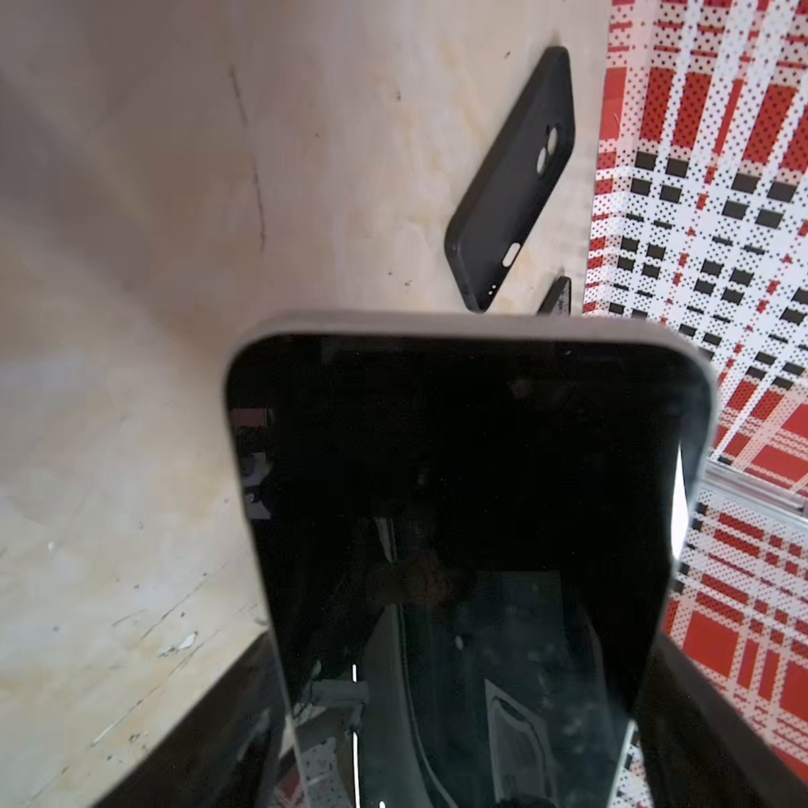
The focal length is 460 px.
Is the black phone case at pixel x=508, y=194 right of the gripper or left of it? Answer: right
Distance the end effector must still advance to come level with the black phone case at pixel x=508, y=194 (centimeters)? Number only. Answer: 25.6
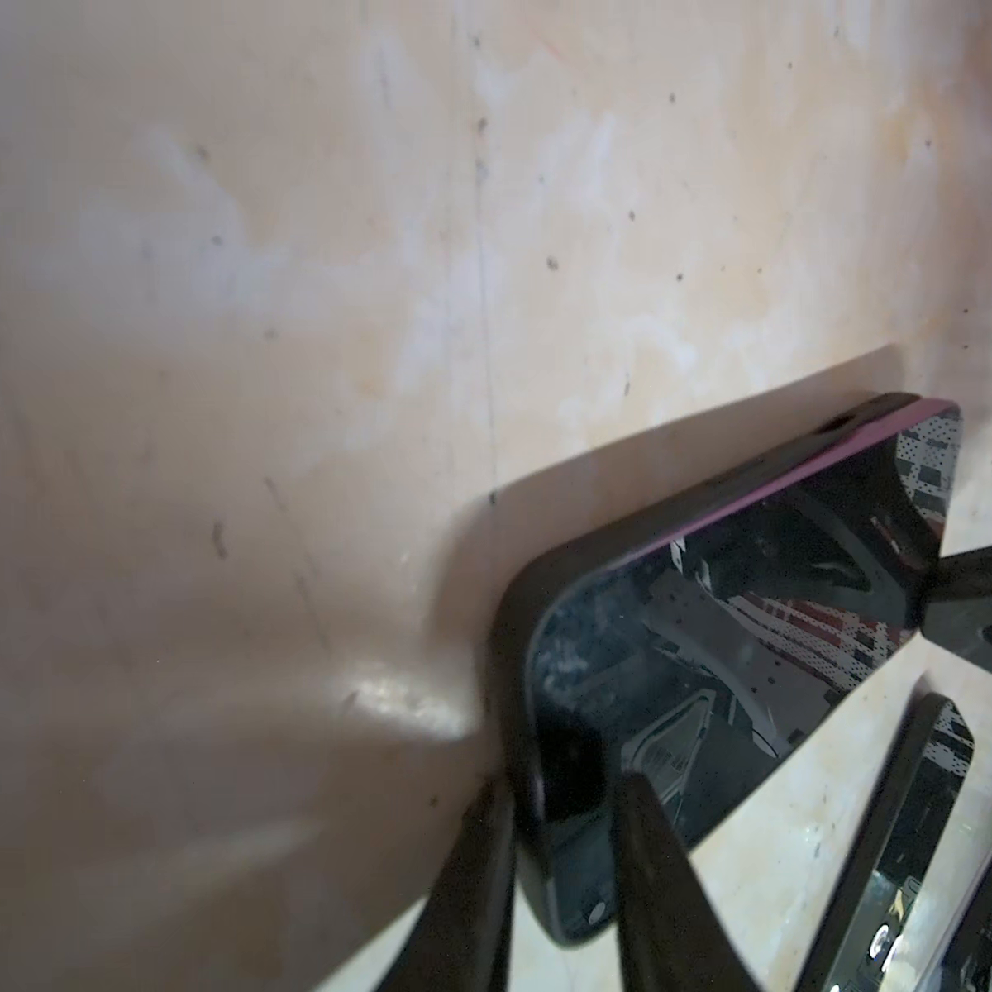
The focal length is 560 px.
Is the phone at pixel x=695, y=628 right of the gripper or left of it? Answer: right
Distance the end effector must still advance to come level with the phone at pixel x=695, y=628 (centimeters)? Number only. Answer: 2.0
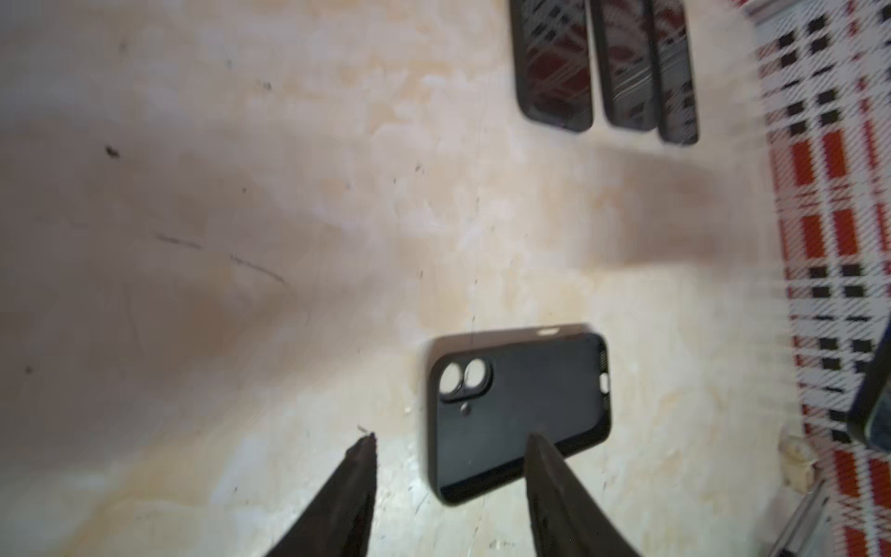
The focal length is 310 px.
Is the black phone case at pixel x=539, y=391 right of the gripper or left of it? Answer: right
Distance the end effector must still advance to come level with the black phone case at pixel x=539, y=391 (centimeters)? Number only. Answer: 9.2
